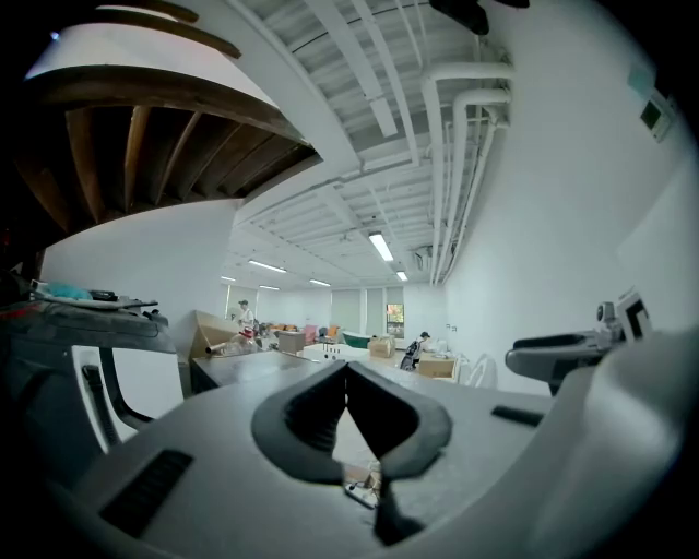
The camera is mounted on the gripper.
**Question:** Judging by depth only, is point column 423, row 266 nearer to the viewer than point column 293, row 216? (yes/no)
**Answer:** no

**Question:** Judging by depth only, is point column 244, row 171 nearer to the viewer than point column 394, row 329? (yes/no)
**Answer:** yes

**Question:** Judging by depth only, is point column 338, row 321 nearer to the viewer than point column 465, row 371? (yes/no)
**Answer:** no

**Question:** Tell me the distance between the camera and point column 341, row 246. Use m.
**Answer:** 3.49

